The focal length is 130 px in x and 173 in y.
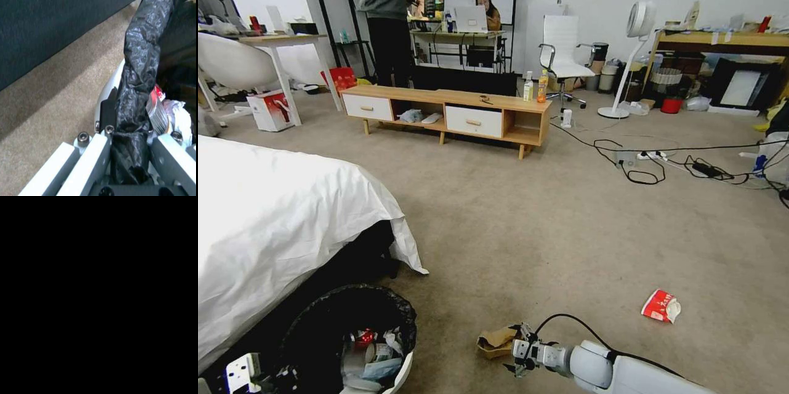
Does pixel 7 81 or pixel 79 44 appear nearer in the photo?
pixel 7 81

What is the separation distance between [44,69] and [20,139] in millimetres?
188

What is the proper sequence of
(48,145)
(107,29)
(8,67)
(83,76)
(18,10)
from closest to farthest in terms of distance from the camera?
(18,10) → (8,67) → (48,145) → (83,76) → (107,29)

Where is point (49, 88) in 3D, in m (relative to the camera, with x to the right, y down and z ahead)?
(-0.165, -0.026, 0.471)

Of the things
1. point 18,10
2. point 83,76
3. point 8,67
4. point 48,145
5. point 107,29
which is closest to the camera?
point 18,10

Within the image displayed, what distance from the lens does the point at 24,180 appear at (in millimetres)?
376

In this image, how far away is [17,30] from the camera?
0.19 meters

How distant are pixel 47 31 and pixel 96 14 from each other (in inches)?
4.68

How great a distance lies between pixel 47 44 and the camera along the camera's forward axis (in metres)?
0.24

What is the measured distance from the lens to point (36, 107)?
44.3 centimetres

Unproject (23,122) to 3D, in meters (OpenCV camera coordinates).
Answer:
(-0.226, 0.055, 0.421)

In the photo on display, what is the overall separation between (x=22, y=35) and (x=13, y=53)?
2.7cm

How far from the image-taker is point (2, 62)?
8.01 inches

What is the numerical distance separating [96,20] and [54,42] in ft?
0.36

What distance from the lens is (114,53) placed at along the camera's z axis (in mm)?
569

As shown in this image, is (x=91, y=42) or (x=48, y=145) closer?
(x=48, y=145)

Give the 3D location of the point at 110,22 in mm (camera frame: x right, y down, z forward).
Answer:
(62, -266, 621)

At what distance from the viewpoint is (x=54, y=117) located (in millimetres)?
444

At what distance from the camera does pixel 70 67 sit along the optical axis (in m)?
0.51

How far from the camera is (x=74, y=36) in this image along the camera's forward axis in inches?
11.24

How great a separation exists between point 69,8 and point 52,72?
0.947 ft

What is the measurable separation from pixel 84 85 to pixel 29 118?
0.646 ft

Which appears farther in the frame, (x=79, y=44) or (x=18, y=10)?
(x=79, y=44)
